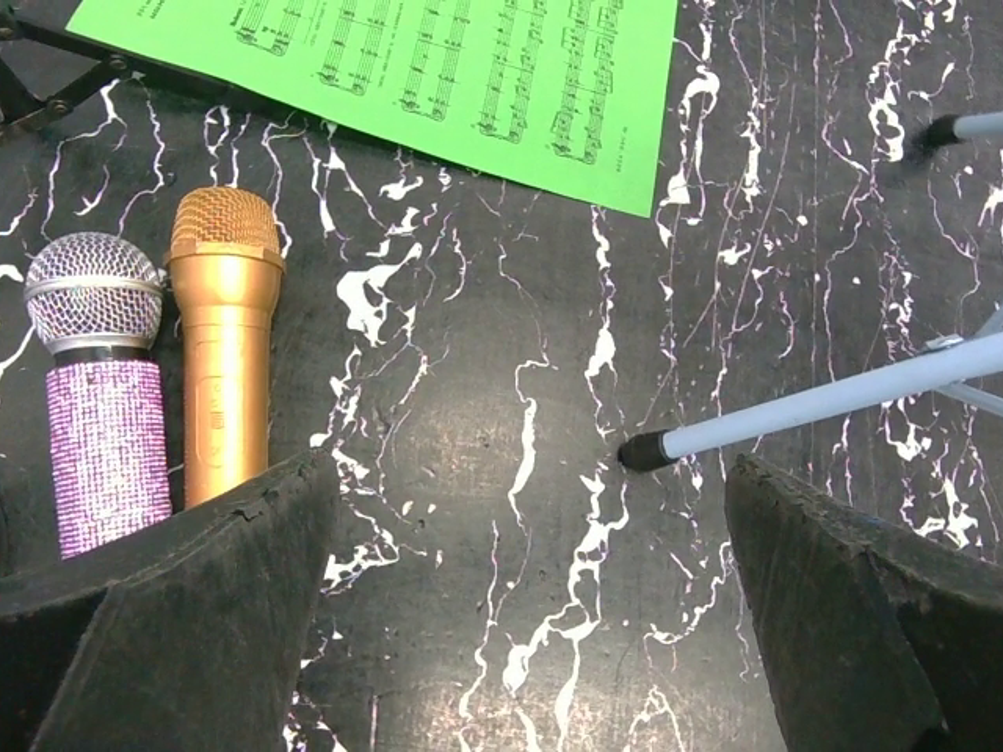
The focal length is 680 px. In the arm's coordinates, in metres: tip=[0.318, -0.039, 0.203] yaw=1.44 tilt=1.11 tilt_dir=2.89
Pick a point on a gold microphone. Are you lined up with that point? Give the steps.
Gold microphone: at (220, 337)
Where the gripper would land, going straight down: (448, 500)
Error right in the image ≈ -0.101 m
Error up in the image ≈ 0.065 m
Image right, in the arm's axes = (cos(yaw), sin(yaw)) = (cos(1.44), sin(1.44)) = (0.130, 0.991)
Image up, in the arm's axes = (-sin(yaw), cos(yaw)) = (-0.991, 0.130)
Move = error right × image right + error up × image up = -0.101 × (0.130, 0.991) + 0.065 × (-0.991, 0.130) = (-0.078, -0.092) m
Goal = tip + move = (0.318, -0.039) + (-0.078, -0.092) = (0.240, -0.131) m
Length of the move = √((-0.078)² + (-0.092)²) = 0.121 m
Lined up (within 0.02 m)? 0.121 ≥ 0.02, so no
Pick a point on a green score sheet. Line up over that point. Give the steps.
Green score sheet: at (438, 80)
Where the gripper would land, going straight down: (448, 500)
Error right in the image ≈ -0.013 m
Error up in the image ≈ 0.226 m
Image right, in the arm's axes = (cos(yaw), sin(yaw)) = (cos(1.44), sin(1.44)) = (0.130, 0.991)
Image up, in the arm's axes = (-sin(yaw), cos(yaw)) = (-0.991, 0.130)
Move = error right × image right + error up × image up = -0.013 × (0.130, 0.991) + 0.226 × (-0.991, 0.130) = (-0.226, 0.016) m
Goal = tip + move = (0.318, -0.039) + (-0.226, 0.016) = (0.092, -0.023) m
Length of the move = √((-0.226)² + 0.016²) = 0.227 m
Lined up already (within 0.02 m)? 0.227 ≥ 0.02, so no
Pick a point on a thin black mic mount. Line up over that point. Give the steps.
Thin black mic mount: at (2, 79)
Where the gripper would land, going straight down: (448, 500)
Error right in the image ≈ -0.197 m
Error up in the image ≈ 0.172 m
Image right, in the arm's axes = (cos(yaw), sin(yaw)) = (cos(1.44), sin(1.44)) = (0.130, 0.991)
Image up, in the arm's axes = (-sin(yaw), cos(yaw)) = (-0.991, 0.130)
Move = error right × image right + error up × image up = -0.197 × (0.130, 0.991) + 0.172 × (-0.991, 0.130) = (-0.196, -0.173) m
Goal = tip + move = (0.318, -0.039) + (-0.196, -0.173) = (0.122, -0.212) m
Length of the move = √((-0.196)² + (-0.173)²) = 0.261 m
Lined up already (within 0.02 m)? 0.261 ≥ 0.02, so no
